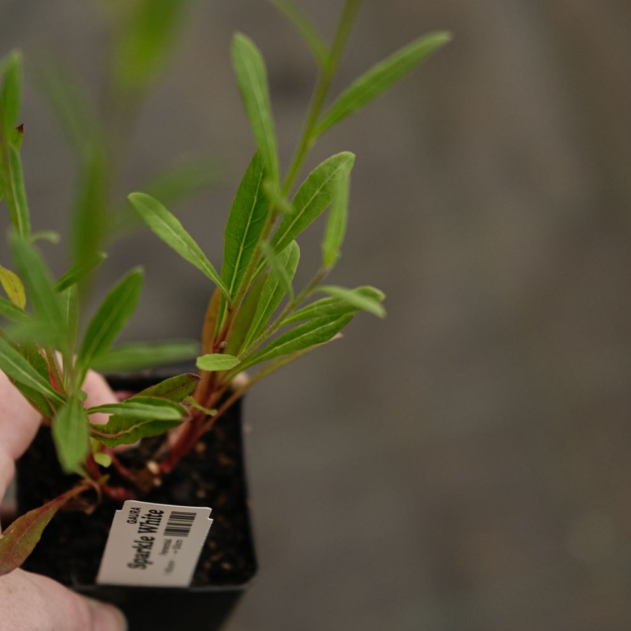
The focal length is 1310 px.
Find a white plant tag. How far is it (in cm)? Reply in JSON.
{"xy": [154, 544], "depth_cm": 39.9}
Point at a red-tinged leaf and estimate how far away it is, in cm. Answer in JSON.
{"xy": [28, 532], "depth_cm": 38.1}
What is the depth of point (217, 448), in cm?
47.3
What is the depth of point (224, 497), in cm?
46.4
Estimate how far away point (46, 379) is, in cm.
36.6
